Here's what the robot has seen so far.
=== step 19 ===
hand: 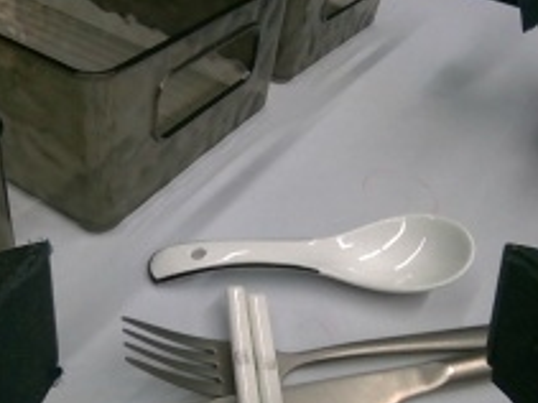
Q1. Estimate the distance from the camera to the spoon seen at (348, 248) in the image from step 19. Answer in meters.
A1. Approx. 0.241 meters

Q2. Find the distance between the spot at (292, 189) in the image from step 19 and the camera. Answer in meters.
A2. Approx. 0.282 meters

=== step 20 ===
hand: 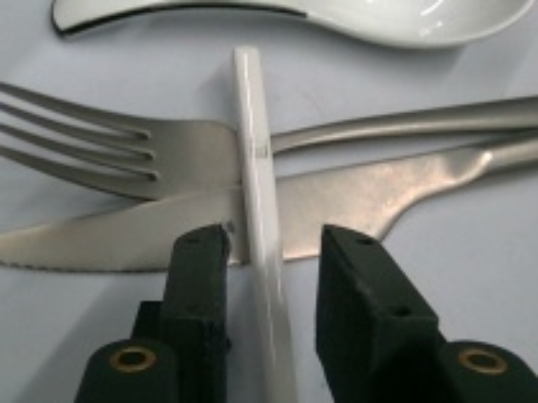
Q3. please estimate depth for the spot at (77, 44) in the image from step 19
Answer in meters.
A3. Approx. 0.354 meters

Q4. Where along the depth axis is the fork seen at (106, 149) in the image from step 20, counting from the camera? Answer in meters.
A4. Approx. 0.137 meters

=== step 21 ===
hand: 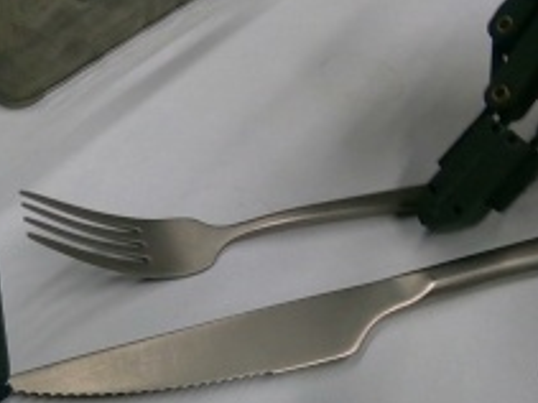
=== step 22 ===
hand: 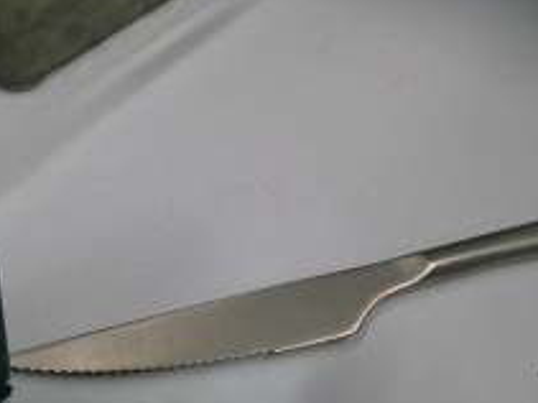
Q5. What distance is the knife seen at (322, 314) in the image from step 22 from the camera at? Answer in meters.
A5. Approx. 0.169 meters

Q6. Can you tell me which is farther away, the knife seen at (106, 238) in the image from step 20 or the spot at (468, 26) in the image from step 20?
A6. The spot at (468, 26) in the image from step 20

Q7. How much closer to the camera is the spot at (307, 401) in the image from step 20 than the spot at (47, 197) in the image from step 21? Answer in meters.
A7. 0.056 meters

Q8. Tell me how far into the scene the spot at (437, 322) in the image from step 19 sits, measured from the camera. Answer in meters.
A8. Approx. 0.235 meters

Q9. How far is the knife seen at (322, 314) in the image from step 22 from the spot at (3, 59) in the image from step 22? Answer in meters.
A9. Approx. 0.145 meters

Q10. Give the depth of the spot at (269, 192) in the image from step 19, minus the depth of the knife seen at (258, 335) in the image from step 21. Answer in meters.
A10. 0.117 meters

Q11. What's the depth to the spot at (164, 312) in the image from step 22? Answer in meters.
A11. Approx. 0.158 meters

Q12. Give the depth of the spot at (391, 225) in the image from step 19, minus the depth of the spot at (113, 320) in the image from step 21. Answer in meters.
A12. 0.099 meters

